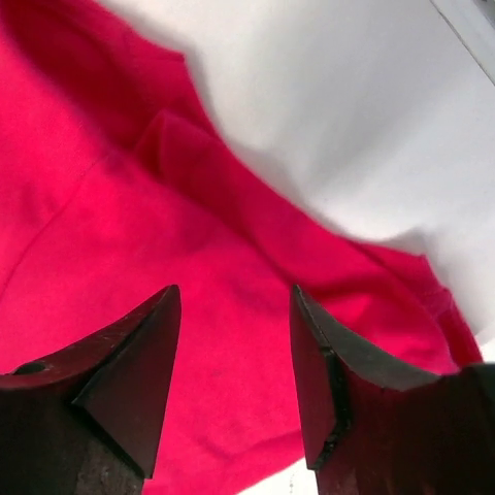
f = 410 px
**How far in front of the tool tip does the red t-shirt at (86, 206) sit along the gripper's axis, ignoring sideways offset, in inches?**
1.7 inches

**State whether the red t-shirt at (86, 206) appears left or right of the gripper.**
Left

